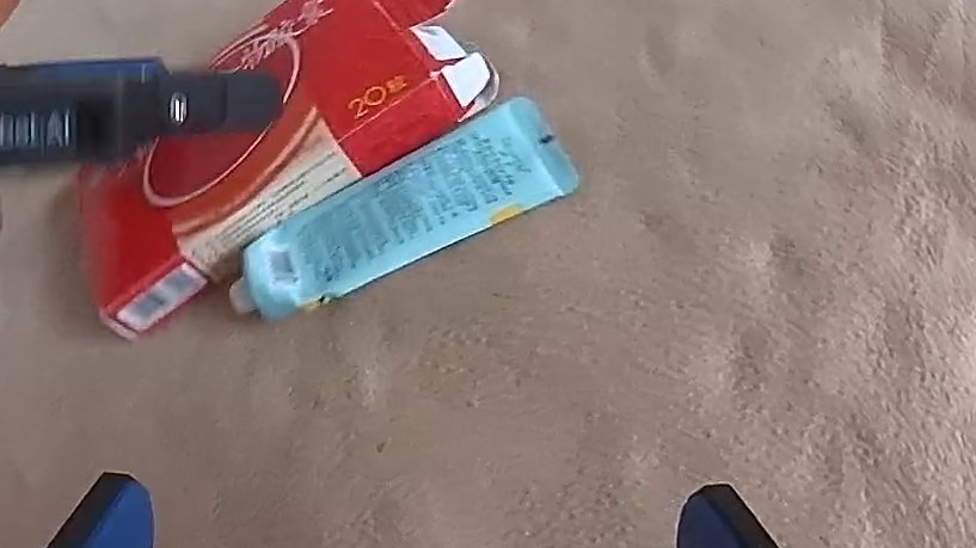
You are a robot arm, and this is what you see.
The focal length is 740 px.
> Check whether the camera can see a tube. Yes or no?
Yes.
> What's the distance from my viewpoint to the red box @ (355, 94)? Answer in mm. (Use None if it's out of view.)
220 millimetres.
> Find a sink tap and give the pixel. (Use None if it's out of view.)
None
